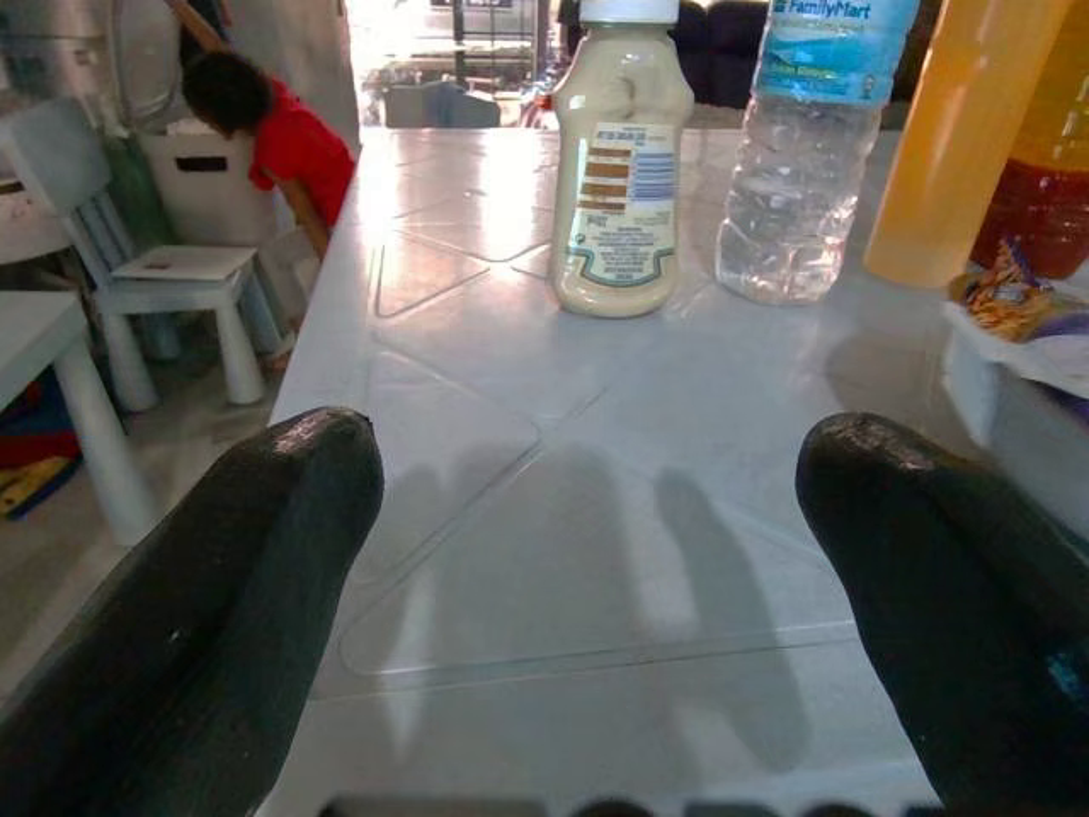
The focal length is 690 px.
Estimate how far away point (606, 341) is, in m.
0.304
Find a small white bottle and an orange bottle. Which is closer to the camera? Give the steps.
Small white bottle: pixel (621, 101), depth ≈ 27.6 cm
Orange bottle: pixel (1042, 199), depth ≈ 38.7 cm
Depths: 27.6 < 38.7
Closer to the camera: small white bottle
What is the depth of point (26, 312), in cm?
90.9
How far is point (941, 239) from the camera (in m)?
0.367
